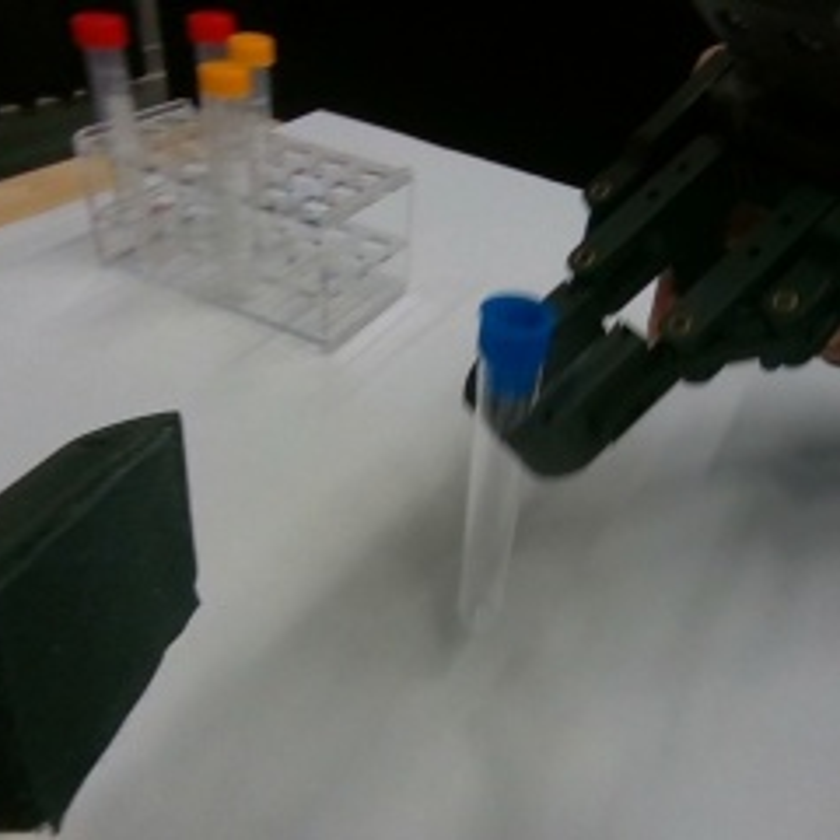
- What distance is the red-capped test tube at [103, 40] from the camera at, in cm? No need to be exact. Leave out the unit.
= 35
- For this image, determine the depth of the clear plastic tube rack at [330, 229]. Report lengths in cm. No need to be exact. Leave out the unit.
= 34
